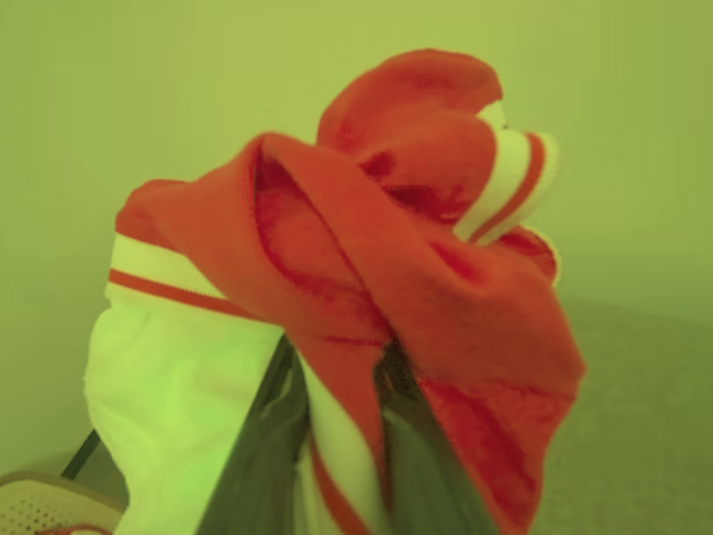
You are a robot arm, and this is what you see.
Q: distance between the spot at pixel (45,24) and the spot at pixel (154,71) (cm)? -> 11.8
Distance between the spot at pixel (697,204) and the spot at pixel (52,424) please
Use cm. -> 76.7
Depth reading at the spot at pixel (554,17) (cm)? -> 32.3
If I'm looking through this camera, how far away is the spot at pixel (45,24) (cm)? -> 41.3
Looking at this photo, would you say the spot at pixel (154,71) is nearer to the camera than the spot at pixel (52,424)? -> yes
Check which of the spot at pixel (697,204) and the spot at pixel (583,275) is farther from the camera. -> spot at pixel (583,275)
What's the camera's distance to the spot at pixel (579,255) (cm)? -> 44.3
